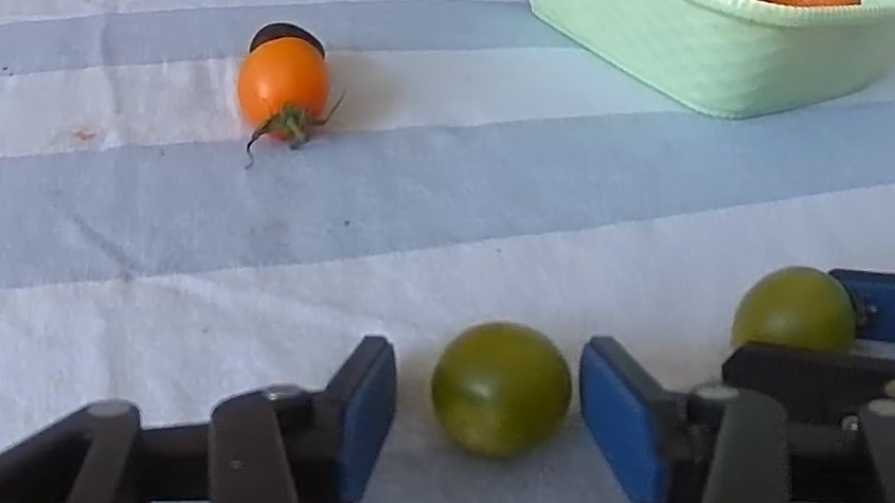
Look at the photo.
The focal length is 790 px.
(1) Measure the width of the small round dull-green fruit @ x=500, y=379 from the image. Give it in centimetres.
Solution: Around 2.8 cm, I'd say.
